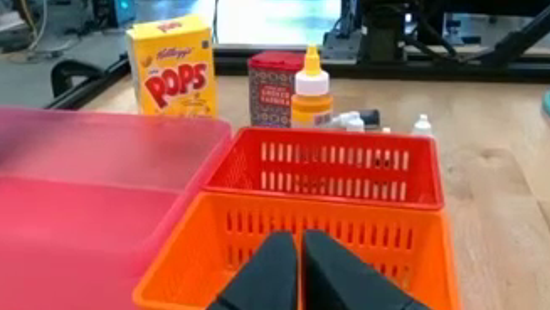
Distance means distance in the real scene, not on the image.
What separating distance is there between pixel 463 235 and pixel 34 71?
389.3cm

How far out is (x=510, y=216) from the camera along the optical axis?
42.0cm

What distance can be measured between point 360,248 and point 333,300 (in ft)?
0.85

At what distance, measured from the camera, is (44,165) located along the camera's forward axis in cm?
48.1

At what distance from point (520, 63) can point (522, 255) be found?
398 mm

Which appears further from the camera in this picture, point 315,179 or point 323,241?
point 315,179

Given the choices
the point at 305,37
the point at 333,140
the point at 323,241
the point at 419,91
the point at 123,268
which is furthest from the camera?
the point at 305,37

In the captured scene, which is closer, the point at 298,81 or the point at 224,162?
the point at 224,162

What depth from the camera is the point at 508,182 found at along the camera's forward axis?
0.47m

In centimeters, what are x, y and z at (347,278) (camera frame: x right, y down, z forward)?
(1.1, 1.9, 8.3)

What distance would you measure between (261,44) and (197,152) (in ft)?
1.39

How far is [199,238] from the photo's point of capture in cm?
32.9

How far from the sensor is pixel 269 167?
444mm

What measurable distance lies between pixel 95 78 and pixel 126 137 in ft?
0.94

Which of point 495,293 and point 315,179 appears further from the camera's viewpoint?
point 315,179

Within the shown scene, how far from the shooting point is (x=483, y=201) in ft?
1.44

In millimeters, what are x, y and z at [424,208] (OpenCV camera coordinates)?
(86, 31, 320)

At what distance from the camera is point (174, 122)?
0.44 metres

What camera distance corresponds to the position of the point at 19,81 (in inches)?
140.66

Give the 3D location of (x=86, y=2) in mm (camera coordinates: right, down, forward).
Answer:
(-1718, -1385, 4852)

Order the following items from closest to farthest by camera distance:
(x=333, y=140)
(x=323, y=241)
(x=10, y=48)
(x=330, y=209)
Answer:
(x=323, y=241)
(x=330, y=209)
(x=333, y=140)
(x=10, y=48)

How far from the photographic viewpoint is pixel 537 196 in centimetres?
44.5

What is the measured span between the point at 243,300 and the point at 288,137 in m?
0.36
